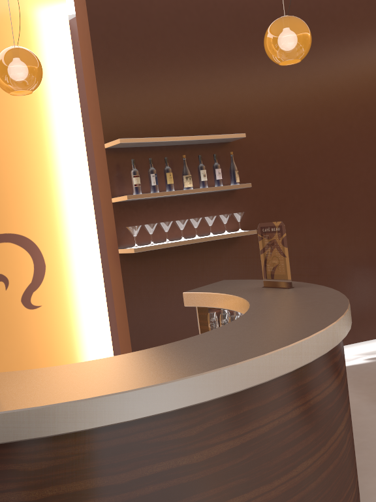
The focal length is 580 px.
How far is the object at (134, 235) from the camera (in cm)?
473.8
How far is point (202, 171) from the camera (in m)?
5.066
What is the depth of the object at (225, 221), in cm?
522.9
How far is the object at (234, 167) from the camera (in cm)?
526.5
